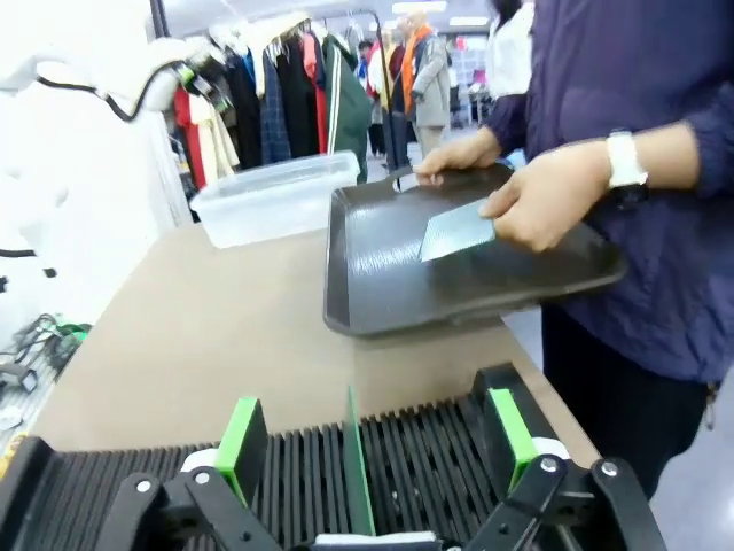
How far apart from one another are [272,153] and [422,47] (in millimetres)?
1906

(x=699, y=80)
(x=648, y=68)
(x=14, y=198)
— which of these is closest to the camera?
(x=699, y=80)

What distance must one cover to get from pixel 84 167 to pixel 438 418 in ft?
6.693

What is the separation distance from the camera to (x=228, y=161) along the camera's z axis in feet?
6.161

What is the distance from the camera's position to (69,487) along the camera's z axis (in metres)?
0.273

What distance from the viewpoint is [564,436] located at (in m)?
0.285

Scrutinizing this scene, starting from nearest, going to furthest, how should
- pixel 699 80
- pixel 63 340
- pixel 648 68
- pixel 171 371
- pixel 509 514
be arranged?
pixel 509 514, pixel 699 80, pixel 648 68, pixel 171 371, pixel 63 340

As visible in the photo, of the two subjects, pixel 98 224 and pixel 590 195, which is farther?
pixel 98 224

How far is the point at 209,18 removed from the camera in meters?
4.602

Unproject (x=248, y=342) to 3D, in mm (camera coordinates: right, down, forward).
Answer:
(-142, 69, 474)

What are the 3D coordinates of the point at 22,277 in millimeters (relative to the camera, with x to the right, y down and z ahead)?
(-1519, -33, 1362)

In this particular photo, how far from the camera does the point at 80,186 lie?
5.374 feet

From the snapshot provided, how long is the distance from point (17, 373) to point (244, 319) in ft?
2.056

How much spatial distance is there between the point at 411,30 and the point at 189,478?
353.8cm

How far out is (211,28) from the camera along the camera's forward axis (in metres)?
5.121

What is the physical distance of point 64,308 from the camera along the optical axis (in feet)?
2.607

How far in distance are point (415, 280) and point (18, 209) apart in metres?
0.861

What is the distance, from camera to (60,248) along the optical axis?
77.1cm

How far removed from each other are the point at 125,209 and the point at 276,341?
1.719 meters

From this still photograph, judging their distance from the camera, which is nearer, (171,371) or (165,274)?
(171,371)

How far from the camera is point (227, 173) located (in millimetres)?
1897

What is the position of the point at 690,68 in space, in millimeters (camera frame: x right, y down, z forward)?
(274, -183, 236)

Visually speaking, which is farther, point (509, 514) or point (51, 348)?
point (51, 348)
